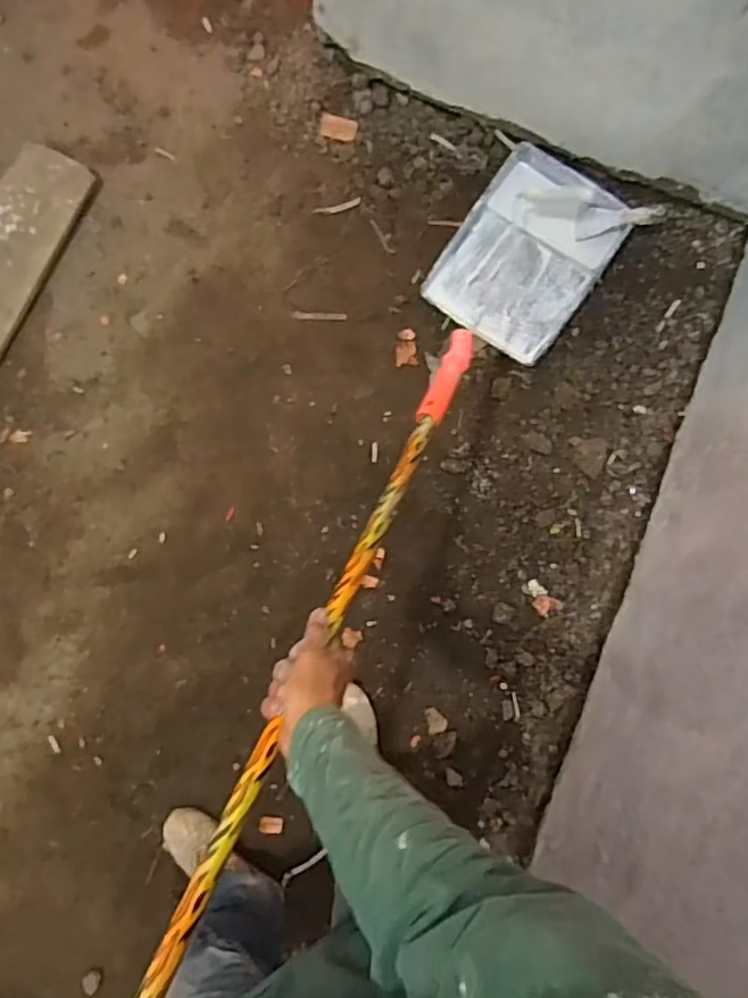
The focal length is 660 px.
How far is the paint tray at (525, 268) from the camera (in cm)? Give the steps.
Endpoints: (583, 175), (475, 335)
Real size: about 38.4 cm
Apparent size = sqrt((583 - 475)^2 + (335 - 175)^2) = 193 px
Distance = focal length * real size / apparent size = 660 * 38.4 / 193 = 131.3 cm
